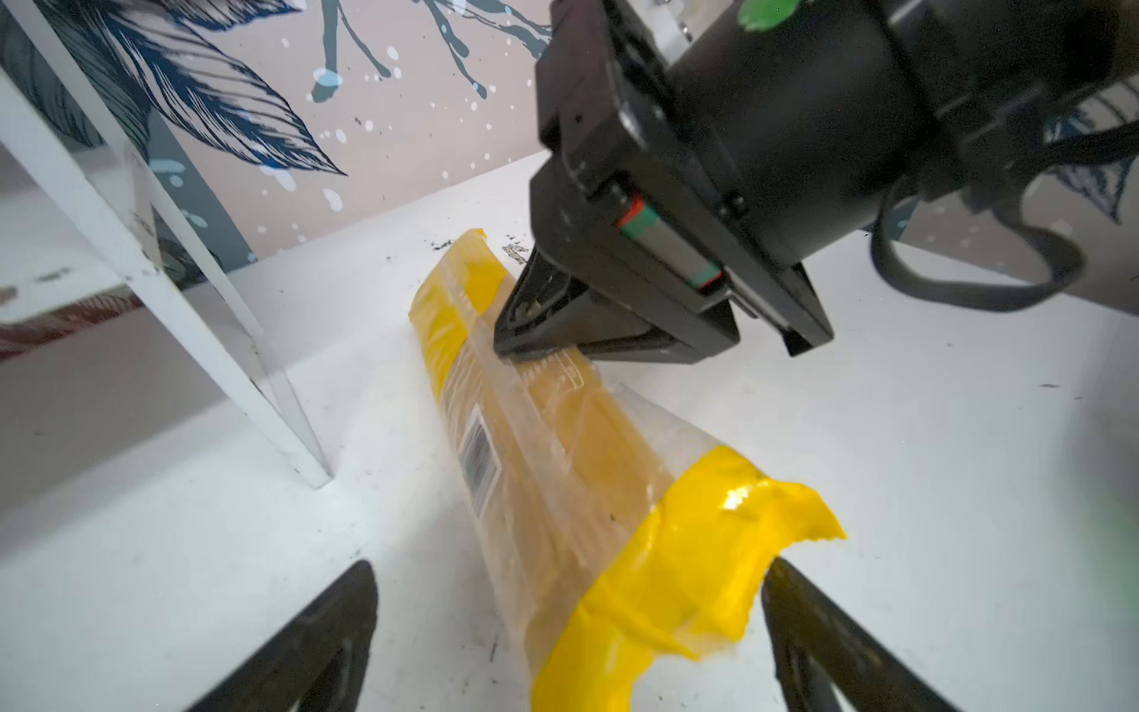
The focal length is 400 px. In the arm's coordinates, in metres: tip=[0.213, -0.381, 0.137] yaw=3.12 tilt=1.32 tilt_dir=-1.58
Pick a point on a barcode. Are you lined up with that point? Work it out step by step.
Barcode: at (480, 463)
Where the gripper would land if lowered vertically: (563, 578)
Gap right in the picture ≈ -0.029 m
Gap up in the picture ≈ 0.041 m
Picture right, in the arm's axes = (cos(yaw), sin(yaw)) = (cos(3.12), sin(3.12)) = (-1.000, 0.022)
Picture up, in the arm's axes = (-sin(yaw), cos(yaw)) = (-0.022, -1.000)
Move = gap right · picture right + gap up · picture up = -0.029 · (-1.000, 0.022) + 0.041 · (-0.022, -1.000) = (0.028, -0.042) m
New position = tip + move = (0.213, -0.381) + (0.028, -0.042) = (0.241, -0.423) m
Length of the move = √(0.028² + (-0.042)²) = 0.050 m
Lined up (within 0.02 m)? 0.050 ≥ 0.02, so no
